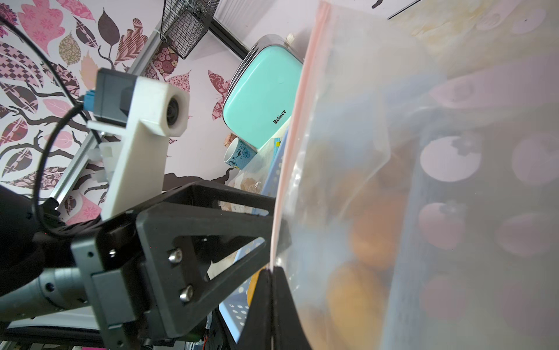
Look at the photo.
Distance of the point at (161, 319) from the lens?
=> 107 mm.
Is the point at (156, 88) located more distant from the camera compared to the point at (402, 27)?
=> No.
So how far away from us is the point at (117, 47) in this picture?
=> 602 mm.
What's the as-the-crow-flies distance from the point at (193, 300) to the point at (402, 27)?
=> 533 mm.
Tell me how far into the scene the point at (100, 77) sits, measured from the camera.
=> 117 mm.
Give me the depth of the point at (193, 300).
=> 110 mm.
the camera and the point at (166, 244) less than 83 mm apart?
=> No.
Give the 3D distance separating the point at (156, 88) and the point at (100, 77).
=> 33 mm.
